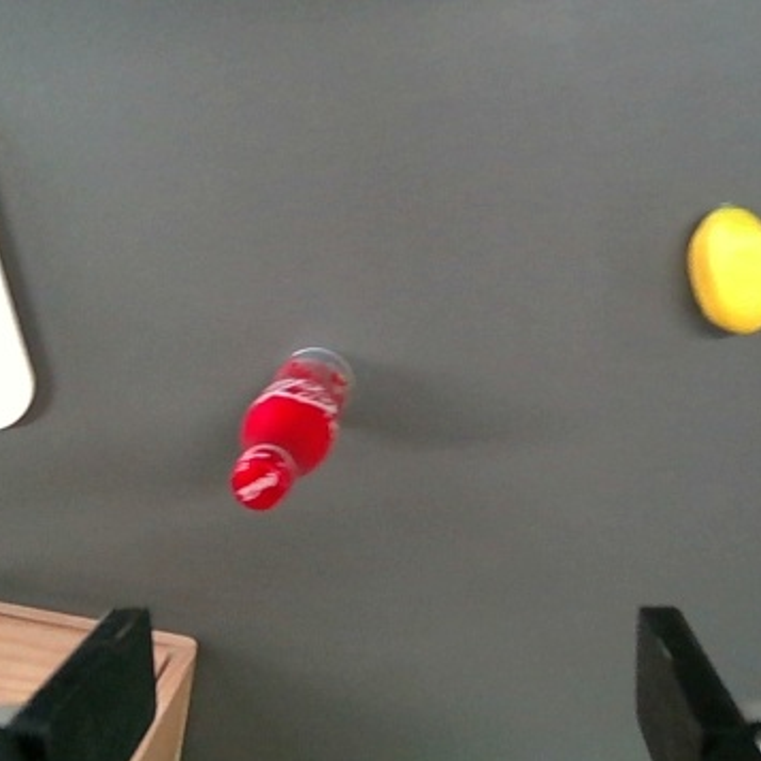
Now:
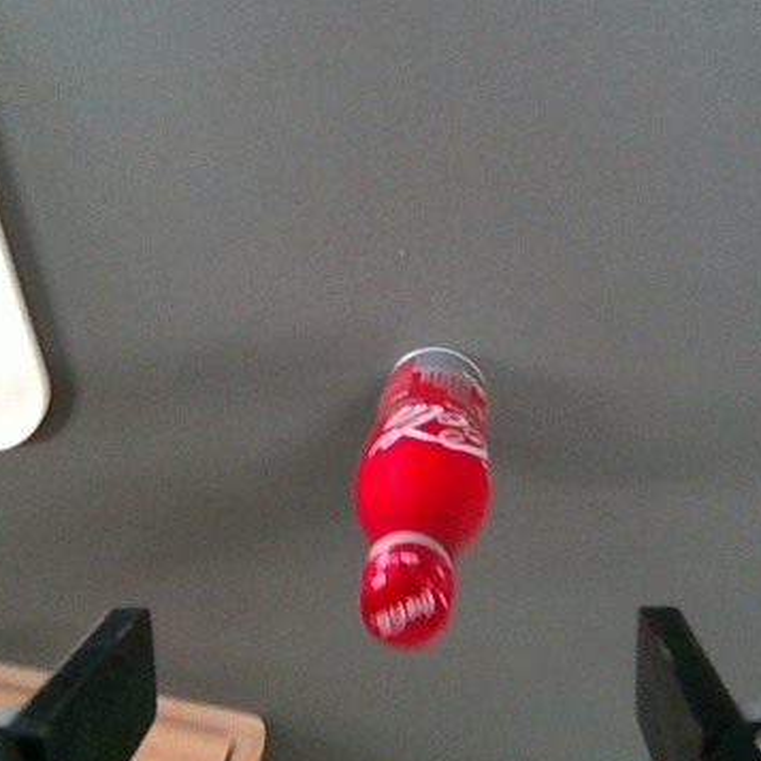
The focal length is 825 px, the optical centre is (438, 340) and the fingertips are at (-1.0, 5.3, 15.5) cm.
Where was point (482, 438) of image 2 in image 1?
[333, 401]
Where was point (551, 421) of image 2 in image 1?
[398, 400]
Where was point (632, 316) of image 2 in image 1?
[452, 323]
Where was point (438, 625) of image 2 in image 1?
[281, 495]
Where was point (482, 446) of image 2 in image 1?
[331, 405]
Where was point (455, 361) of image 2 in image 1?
[326, 356]
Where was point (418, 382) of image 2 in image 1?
[294, 368]
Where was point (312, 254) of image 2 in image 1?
[224, 283]
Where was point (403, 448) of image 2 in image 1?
[272, 402]
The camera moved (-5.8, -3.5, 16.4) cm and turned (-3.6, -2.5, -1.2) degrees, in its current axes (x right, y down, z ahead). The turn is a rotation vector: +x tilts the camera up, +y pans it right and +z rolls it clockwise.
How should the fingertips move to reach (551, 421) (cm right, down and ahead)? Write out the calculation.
Match in image 1: (398, 400)
Lens distortion: small
Corrected for the turn = (398, 400) rotated by (3.6, 2.5, 1.2) degrees = (433, 348)
Shift in x = 433 - 551 = -118 px
Pixels from centre = 433 - 438 = -5 px
Depth = (focal length * move right - pixels from centre * move ahead) / shift = (825 * (-5.8) - (-5) * 16.4) / (-118) = (-4785 - (-82)) / (-118) = -4703 / (-118) = 39.9 cm
Right of the camera = (x - centre x) * depth / focal length = (551 - 438) * 39.9 / 825 = 5.5 cm
Down from the camera = (y - centre y) * depth / focal length = (421 - 340) * 39.9 / 825 = 3.9 cm
Offset = (right, down, depth) - fingertips = (5.5, 3.9, 39.9) - (-1.0, 5.3, 15.5) = (6.5, -1.4, 24.4) cm
Is that point where the fingertips would close? no
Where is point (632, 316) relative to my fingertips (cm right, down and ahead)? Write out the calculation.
Match in image 1: (452, 323)
Lens distortion: small
Corrected for the turn = (452, 323) rotated by (3.6, 2.5, 1.2) degrees = (489, 272)
Shift in x = 489 - 632 = -143 px
Pixels from centre = 489 - 438 = 51 px
Depth = (focal length * move right - pixels from centre * move ahead) / shift = (825 * (-5.8) - 51 * 16.4) / (-143) = (-4785 - 836.4) / (-143) = -5621.4 / (-143) = 39.3 cm
Right of the camera = (x - centre x) * depth / focal length = (632 - 438) * 39.3 / 825 = 9.2 cm
Down from the camera = (y - centre y) * depth / focal length = (316 - 340) * 39.3 / 825 = -1.1 cm
Offset = (right, down, depth) - fingertips = (9.2, -1.1, 39.3) - (-1.0, 5.3, 15.5) = (10.2, -6.4, 23.8) cm
Is that point where the fingertips would close? no
